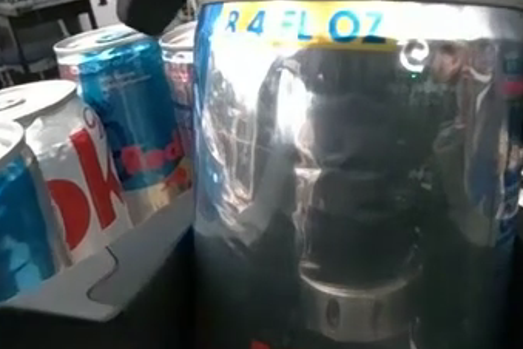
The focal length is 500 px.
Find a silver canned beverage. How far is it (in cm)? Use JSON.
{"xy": [358, 190], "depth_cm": 6.8}
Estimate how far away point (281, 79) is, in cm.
6.9
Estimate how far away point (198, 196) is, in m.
0.084
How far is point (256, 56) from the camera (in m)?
0.071
